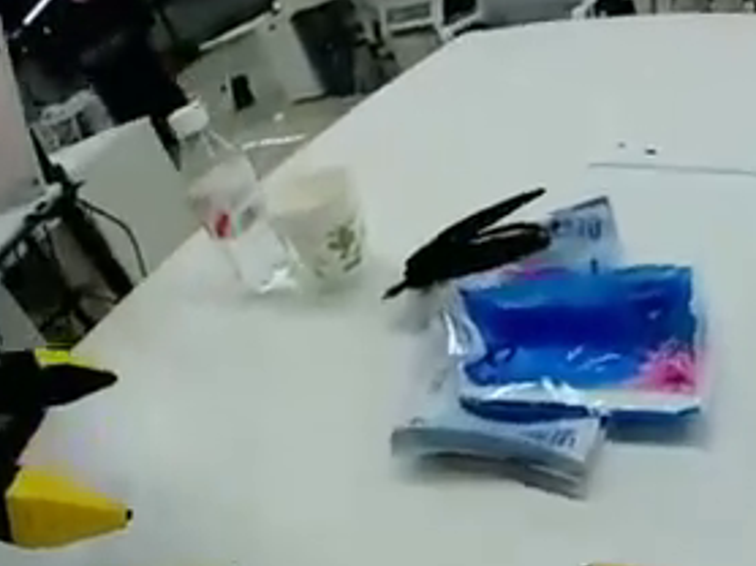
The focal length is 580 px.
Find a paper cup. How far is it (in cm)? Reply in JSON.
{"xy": [314, 208], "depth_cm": 41.7}
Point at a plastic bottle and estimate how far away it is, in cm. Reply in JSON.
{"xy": [221, 180], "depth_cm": 44.0}
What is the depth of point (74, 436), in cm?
43.9
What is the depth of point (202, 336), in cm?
48.7
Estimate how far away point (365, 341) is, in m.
0.402
